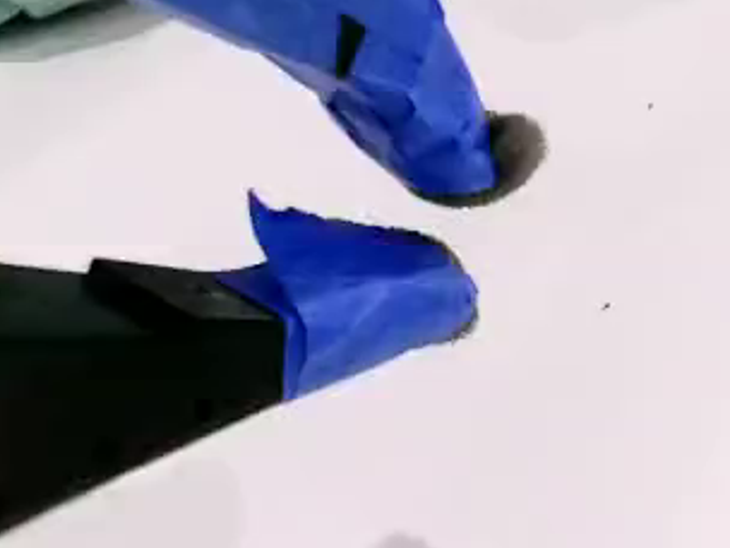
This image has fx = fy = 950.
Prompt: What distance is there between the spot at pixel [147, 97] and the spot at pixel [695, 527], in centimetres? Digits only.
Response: 13.1

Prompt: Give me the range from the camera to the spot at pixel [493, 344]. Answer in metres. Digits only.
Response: 0.121

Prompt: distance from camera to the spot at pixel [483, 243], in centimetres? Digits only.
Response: 13.6

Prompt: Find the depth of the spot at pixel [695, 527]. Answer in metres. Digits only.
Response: 0.096

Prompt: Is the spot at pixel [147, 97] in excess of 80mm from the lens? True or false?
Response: True

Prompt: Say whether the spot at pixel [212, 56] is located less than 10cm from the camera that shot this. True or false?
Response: False

